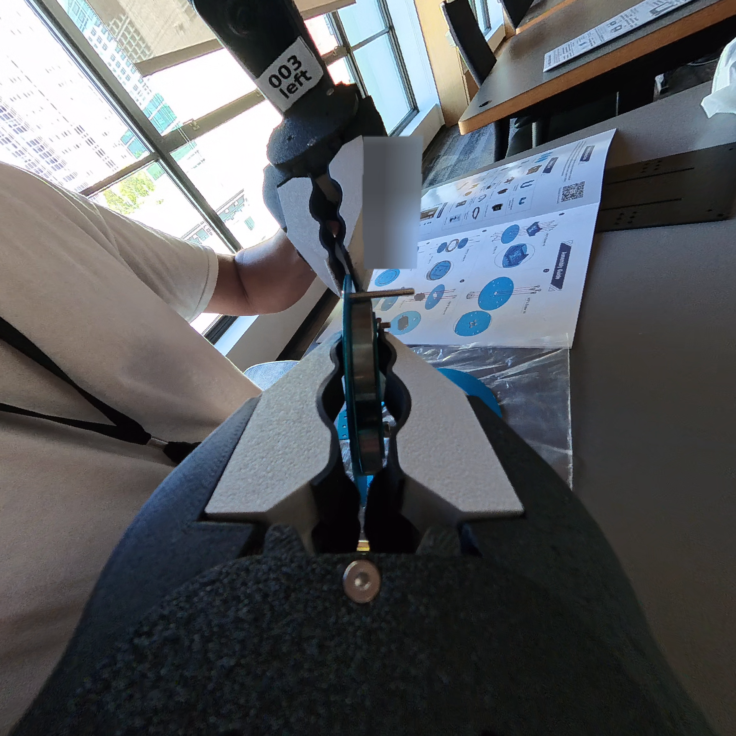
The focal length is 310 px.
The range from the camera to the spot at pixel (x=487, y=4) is 484.5 centimeters.
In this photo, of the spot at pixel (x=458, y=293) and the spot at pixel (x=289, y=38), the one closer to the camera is the spot at pixel (x=289, y=38).
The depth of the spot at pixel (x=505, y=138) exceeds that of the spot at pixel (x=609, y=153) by 86.1 centimeters.
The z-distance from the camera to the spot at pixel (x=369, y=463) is 12.1 centimeters.
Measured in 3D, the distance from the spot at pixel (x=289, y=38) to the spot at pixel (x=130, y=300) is 25.9 centimeters.
